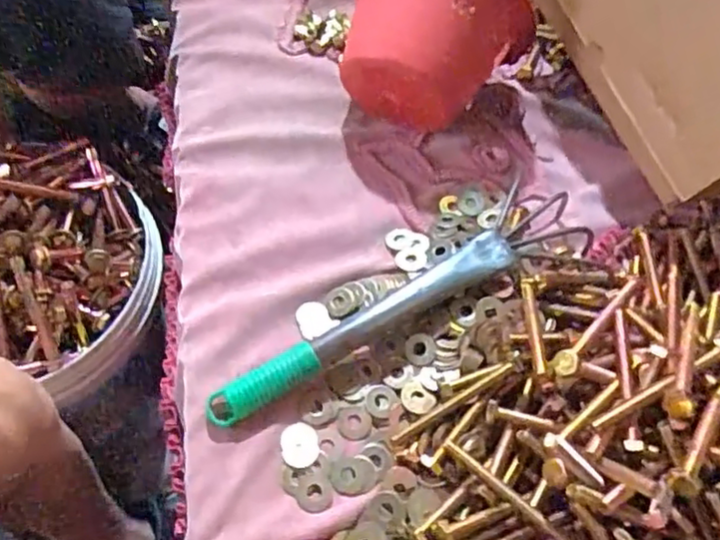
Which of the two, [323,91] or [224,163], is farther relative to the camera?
[323,91]

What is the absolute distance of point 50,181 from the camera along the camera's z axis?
2.075 ft

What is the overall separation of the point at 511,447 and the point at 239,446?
19.2 cm

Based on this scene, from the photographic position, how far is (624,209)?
643 mm

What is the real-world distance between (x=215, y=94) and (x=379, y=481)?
0.411 metres

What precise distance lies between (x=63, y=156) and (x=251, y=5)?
26.3cm

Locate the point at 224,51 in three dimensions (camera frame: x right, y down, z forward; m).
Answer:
(-0.144, -0.232, 0.666)

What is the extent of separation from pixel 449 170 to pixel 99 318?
1.212 ft

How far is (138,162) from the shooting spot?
947 mm

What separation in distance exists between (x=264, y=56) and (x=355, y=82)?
0.424 feet

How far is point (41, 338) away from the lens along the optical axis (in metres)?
0.575

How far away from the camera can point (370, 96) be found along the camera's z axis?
1.993 feet

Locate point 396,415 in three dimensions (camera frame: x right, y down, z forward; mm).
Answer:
(27, 108, 479)

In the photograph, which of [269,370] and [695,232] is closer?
[269,370]

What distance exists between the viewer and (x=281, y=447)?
458 millimetres

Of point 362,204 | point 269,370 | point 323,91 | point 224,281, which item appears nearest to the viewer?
point 269,370

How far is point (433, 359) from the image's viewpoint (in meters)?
0.499

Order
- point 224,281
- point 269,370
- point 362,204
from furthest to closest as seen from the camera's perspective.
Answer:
point 362,204 → point 224,281 → point 269,370

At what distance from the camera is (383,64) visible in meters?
0.573

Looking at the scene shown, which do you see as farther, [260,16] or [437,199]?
[260,16]

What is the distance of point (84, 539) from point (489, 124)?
1.970ft

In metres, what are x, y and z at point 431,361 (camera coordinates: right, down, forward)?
(0.055, 0.071, 0.500)

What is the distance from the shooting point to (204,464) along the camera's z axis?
446mm
